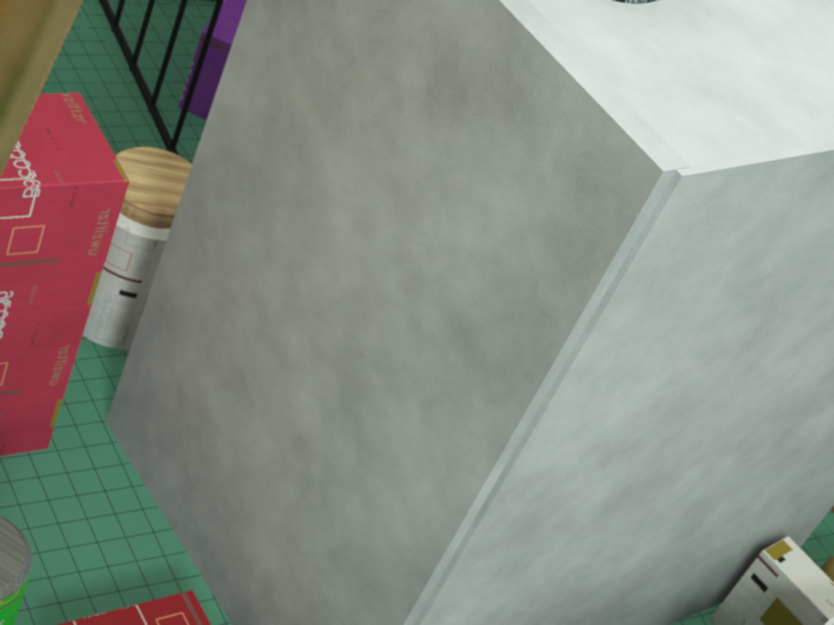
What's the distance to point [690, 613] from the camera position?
1028 millimeters
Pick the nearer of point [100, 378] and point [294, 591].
Point [294, 591]
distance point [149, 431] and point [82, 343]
112 millimeters
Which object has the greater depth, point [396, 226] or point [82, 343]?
Point [82, 343]
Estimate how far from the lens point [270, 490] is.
846 millimeters
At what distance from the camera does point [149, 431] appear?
937 millimeters
